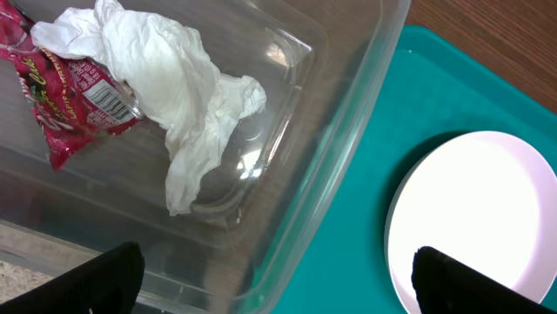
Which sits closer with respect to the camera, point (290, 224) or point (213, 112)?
point (213, 112)

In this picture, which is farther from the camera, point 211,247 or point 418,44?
point 418,44

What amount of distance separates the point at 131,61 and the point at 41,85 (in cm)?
5.2

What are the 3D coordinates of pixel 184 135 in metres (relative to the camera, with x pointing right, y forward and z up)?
(-0.059, 0.175, 0.014)

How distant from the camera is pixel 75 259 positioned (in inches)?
7.65

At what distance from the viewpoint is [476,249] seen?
271 millimetres

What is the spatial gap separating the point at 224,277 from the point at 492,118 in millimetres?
286

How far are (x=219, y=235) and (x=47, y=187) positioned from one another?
0.409 ft

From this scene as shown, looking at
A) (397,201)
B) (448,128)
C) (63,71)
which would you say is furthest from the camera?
(448,128)

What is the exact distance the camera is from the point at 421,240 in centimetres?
25.6

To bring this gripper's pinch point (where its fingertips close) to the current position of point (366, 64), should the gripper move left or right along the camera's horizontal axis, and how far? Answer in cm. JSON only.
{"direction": "right", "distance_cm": 4.4}

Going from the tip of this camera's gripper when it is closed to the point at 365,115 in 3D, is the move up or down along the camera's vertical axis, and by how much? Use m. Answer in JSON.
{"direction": "up", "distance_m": 0.053}

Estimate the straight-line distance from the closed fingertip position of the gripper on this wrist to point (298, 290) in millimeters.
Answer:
162

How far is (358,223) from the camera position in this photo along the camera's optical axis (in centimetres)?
24.5

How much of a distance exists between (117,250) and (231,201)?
0.140 meters

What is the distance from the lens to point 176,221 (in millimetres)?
214

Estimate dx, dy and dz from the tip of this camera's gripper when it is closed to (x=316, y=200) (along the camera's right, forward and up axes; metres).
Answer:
(0.018, 0.036, 0.014)

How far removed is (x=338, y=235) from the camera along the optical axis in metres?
0.242

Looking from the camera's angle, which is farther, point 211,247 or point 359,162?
point 359,162

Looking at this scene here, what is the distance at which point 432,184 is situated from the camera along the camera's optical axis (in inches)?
10.07

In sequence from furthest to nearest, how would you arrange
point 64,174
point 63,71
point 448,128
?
1. point 448,128
2. point 64,174
3. point 63,71

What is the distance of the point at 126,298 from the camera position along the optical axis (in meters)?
0.086

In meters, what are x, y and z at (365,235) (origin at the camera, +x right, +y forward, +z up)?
(0.076, 0.248, -0.068)

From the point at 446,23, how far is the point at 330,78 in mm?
127

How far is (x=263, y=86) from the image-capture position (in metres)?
0.223

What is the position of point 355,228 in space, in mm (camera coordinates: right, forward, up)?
(66, 245, -61)

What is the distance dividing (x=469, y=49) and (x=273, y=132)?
0.203m
